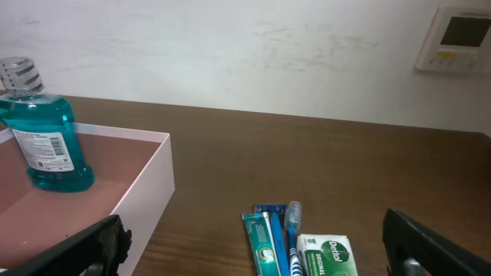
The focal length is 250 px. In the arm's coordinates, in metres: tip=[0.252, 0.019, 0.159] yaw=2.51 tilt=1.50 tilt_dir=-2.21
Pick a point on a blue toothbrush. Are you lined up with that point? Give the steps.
Blue toothbrush: pixel (294, 211)
Where the gripper would land if lowered vertically: below the image
Offset right in the image ≈ 0.072 m
Offset up in the image ≈ 0.158 m
Image right, in the arm's axes = (cos(yaw), sin(yaw)) = (cos(2.51), sin(2.51)) = (-0.807, 0.590)
Image up, in the arm's axes = (-sin(yaw), cos(yaw)) = (-0.590, -0.807)
Move = offset right × image right + offset up × image up = 0.072 × (-0.807, 0.590) + 0.158 × (-0.590, -0.807) = (-0.151, -0.085) m
Target = tip + move = (0.252, 0.019) + (-0.151, -0.085) = (0.101, -0.066) m
Length of the move = √((-0.151)² + (-0.085)²) = 0.173 m
Lined up (within 0.02 m)? 0.173 ≥ 0.02, so no
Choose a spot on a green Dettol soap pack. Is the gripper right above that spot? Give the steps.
Green Dettol soap pack: pixel (324, 249)
Where the gripper would land if lowered vertically: below the image
Offset right in the image ≈ 0.093 m
Offset up in the image ≈ 0.099 m
Image right, in the arm's axes = (cos(yaw), sin(yaw)) = (cos(2.51), sin(2.51)) = (-0.807, 0.590)
Image up, in the arm's axes = (-sin(yaw), cos(yaw)) = (-0.590, -0.807)
Move = offset right × image right + offset up × image up = 0.093 × (-0.807, 0.590) + 0.099 × (-0.590, -0.807) = (-0.133, -0.025) m
Target = tip + move = (0.252, 0.019) + (-0.133, -0.025) = (0.119, -0.006) m
Length of the move = √((-0.133)² + (-0.025)²) = 0.135 m
Lined up (within 0.02 m)? 0.135 ≥ 0.02, so no
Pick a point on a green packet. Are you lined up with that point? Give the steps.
Green packet: pixel (256, 221)
Where the gripper would land if lowered vertically: below the image
Offset right in the image ≈ 0.027 m
Offset up in the image ≈ 0.151 m
Image right, in the arm's axes = (cos(yaw), sin(yaw)) = (cos(2.51), sin(2.51)) = (-0.807, 0.590)
Image up, in the arm's axes = (-sin(yaw), cos(yaw)) = (-0.590, -0.807)
Move = offset right × image right + offset up × image up = 0.027 × (-0.807, 0.590) + 0.151 × (-0.590, -0.807) = (-0.111, -0.106) m
Target = tip + move = (0.252, 0.019) + (-0.111, -0.106) = (0.141, -0.087) m
Length of the move = √((-0.111)² + (-0.106)²) = 0.153 m
Lined up (within 0.02 m)? 0.153 ≥ 0.02, so no
